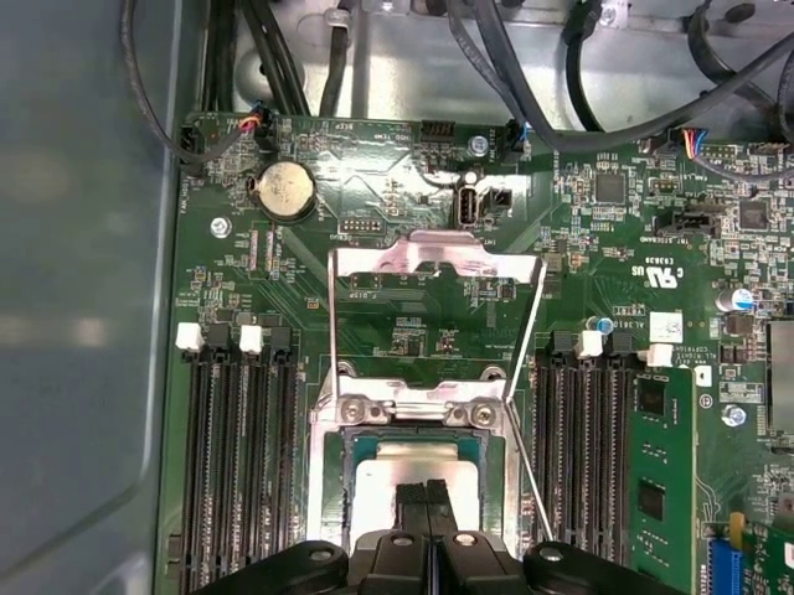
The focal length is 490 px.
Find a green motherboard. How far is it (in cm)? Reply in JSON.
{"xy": [654, 439], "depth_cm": 16.5}
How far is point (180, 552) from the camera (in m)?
0.170
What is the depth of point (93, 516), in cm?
13.7
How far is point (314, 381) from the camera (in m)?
0.178
